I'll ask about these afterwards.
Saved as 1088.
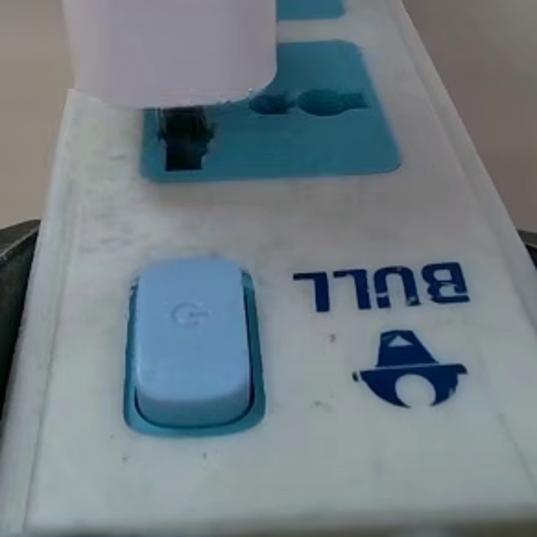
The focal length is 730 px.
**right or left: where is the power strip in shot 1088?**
right

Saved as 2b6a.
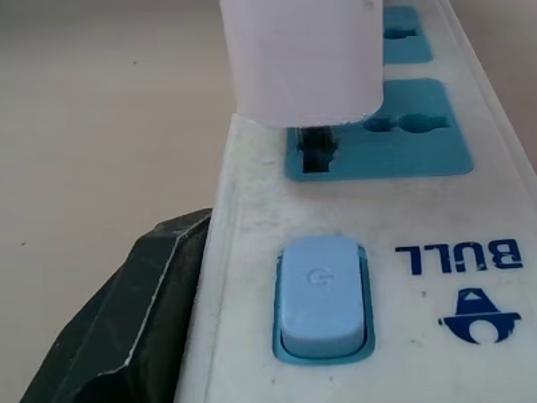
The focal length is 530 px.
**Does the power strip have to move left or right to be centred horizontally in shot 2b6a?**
left

